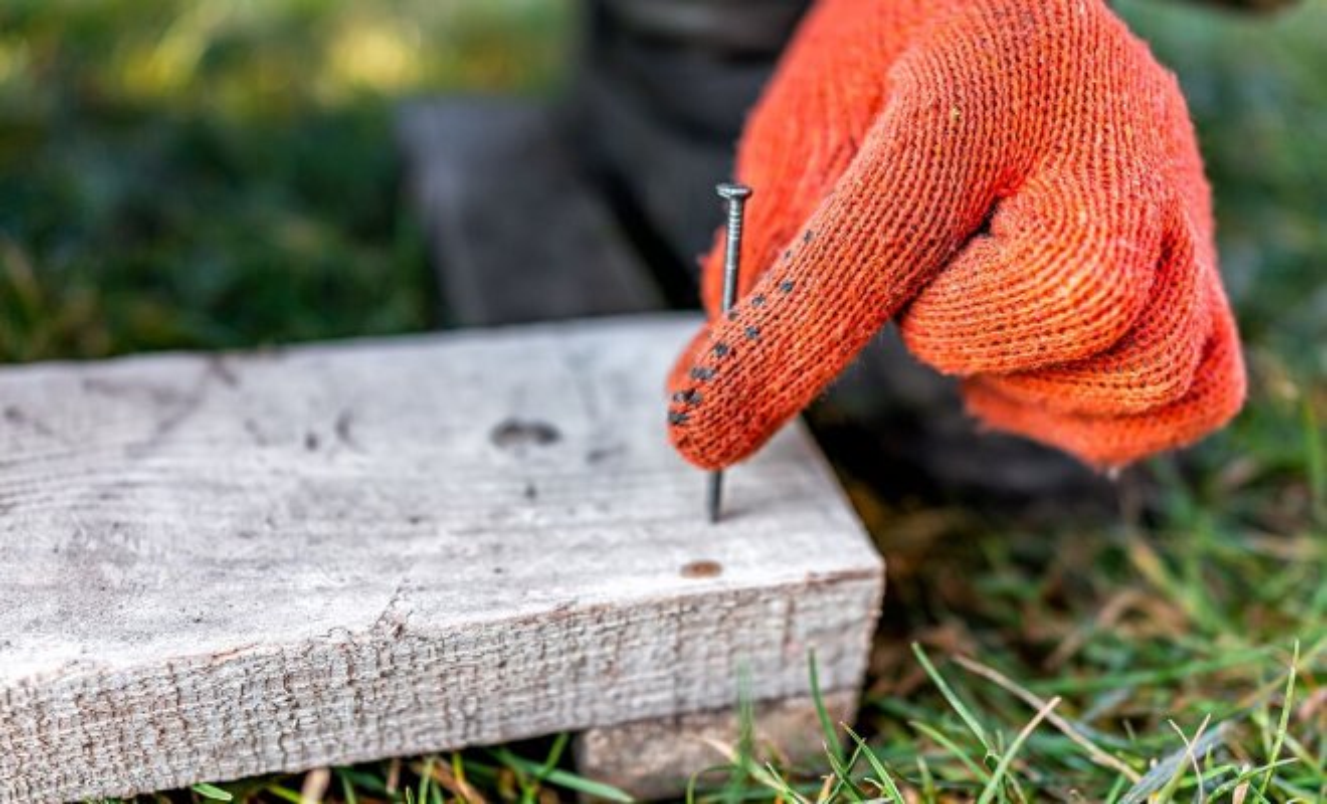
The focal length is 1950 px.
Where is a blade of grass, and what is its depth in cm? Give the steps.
Location: (1050, 716)
Edge pixels: (956, 656), (1139, 778)
Span in the image = sqrt((1139 - 956)^2 + (778 - 656)^2) = 220 px
Physical span: about 5.3 cm
Depth = focal length * physical span / span in the image = 1950 * 5.3 / 220 = 47.0 cm
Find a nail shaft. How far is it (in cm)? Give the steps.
Location: (730, 296)
Edge pixels: (714, 521), (734, 183)
Span in the image = sqrt((734 - 714)^2 + (521 - 183)^2) = 339 px
Physical span: about 7.4 cm
Depth = focal length * physical span / span in the image = 1950 * 7.4 / 339 = 42.6 cm
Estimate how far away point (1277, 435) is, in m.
0.650
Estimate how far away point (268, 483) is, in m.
0.477
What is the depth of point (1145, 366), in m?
0.414
